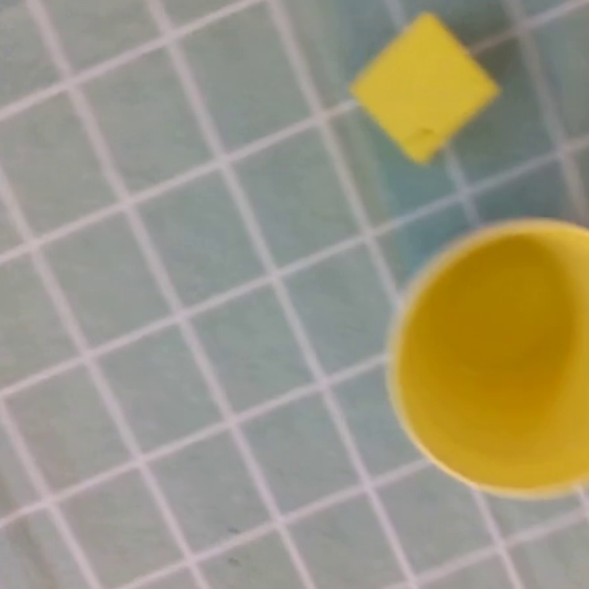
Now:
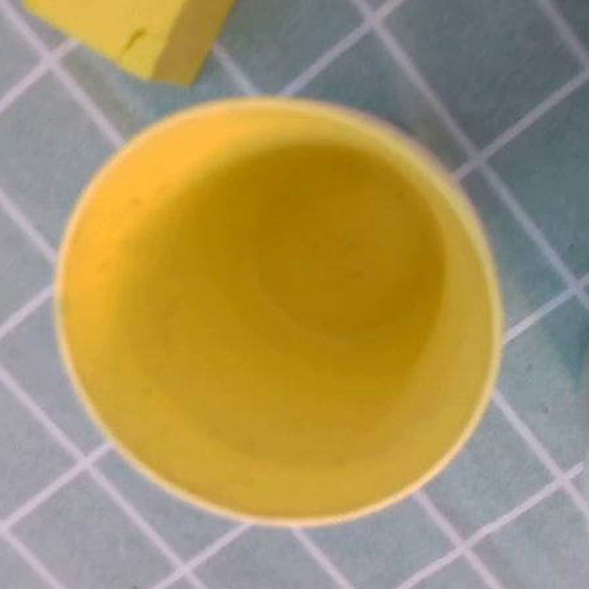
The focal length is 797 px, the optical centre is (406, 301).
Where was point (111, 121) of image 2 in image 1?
[352, 171]
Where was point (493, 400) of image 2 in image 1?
hidden
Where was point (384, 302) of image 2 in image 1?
[522, 352]
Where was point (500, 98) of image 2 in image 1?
out of view
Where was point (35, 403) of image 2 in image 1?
[222, 363]
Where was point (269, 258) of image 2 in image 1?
[450, 301]
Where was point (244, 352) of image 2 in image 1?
[445, 369]
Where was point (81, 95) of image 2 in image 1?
[335, 148]
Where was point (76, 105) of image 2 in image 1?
[329, 153]
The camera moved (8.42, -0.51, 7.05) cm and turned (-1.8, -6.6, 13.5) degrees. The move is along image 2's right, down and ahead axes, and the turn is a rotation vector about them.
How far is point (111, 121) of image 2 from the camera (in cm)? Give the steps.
Same point in image 1: (352, 171)
Lens distortion: small
Corrected for the turn = (352, 171) rotated by (1.8, 6.6, -13.5) degrees = (411, 151)
Shift in x = 411 - 111 = 300 px
Pixels from centre = 411 - 406 = 5 px
Depth = (focal length * move right - pixels from centre * move ahead) / shift = (797 * 8.42 - 5 * 7.05) / 300 = (6710.74 - 35.25) / 300 = 6675.49 / 300 = 22.3 cm
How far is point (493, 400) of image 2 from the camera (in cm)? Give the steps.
Same point in image 1: hidden, so can't triangulate
Estimated depth ≈ 24.0 cm
